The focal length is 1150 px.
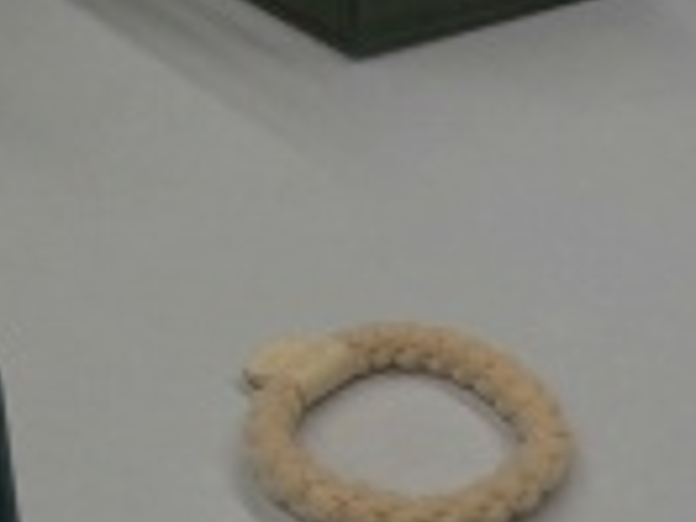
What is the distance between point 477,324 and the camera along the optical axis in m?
0.23

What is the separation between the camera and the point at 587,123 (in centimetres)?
31.0

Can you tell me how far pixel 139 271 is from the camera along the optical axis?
0.805 ft

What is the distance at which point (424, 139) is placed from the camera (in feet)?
0.99

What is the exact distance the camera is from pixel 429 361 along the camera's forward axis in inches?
8.44

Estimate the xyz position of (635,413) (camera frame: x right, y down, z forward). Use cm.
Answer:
(5.3, 2.8, 20.5)

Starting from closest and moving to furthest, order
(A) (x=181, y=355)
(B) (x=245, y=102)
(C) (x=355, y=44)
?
(A) (x=181, y=355) → (B) (x=245, y=102) → (C) (x=355, y=44)

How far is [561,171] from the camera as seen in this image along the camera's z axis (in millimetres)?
287

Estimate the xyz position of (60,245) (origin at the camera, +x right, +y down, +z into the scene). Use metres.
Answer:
(-0.060, -0.003, 0.253)

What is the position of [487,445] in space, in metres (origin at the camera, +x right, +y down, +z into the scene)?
(0.025, 0.032, 0.198)

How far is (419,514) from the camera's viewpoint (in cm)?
17.7

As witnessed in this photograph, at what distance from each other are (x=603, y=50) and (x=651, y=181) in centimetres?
8.7

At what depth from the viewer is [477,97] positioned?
32.3 centimetres

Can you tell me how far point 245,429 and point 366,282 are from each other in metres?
0.06

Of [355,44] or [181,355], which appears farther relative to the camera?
[355,44]

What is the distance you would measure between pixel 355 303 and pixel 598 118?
0.11 meters

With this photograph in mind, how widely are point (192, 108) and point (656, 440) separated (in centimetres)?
16.4

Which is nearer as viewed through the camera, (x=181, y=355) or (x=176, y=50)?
(x=181, y=355)

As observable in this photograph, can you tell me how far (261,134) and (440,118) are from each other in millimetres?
49

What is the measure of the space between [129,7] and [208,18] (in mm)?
26

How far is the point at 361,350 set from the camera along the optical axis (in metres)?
0.21

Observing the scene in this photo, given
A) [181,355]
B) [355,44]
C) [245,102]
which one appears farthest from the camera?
[355,44]
